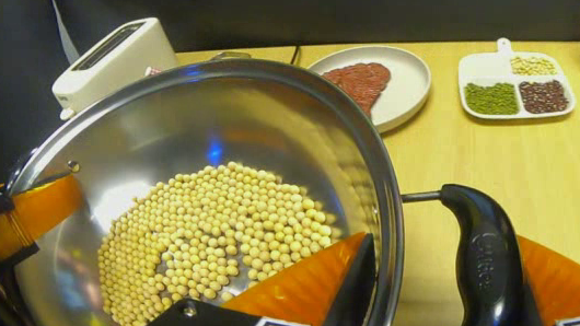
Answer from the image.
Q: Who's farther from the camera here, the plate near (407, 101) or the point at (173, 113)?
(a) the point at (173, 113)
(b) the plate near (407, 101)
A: b
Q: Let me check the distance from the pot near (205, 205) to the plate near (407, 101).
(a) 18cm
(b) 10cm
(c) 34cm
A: c
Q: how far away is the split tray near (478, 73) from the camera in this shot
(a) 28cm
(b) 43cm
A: b
